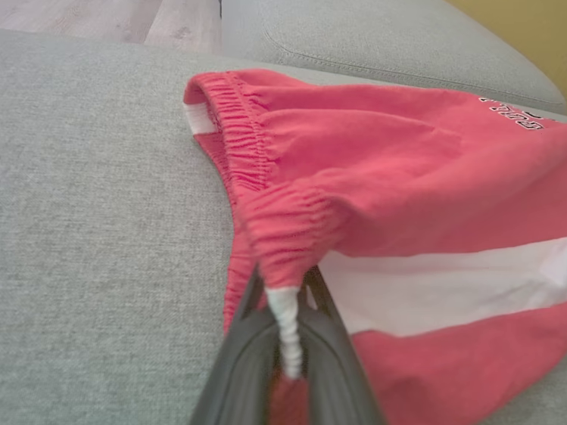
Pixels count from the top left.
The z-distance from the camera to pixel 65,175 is 0.167 meters.
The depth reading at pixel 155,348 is 0.119 meters.
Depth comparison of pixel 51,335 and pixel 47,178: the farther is pixel 47,178.
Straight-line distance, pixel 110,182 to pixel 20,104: 0.088 meters.
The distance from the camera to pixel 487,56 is 0.604 meters.
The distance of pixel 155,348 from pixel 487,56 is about 0.681 meters.
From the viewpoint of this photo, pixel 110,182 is 0.168 meters away.
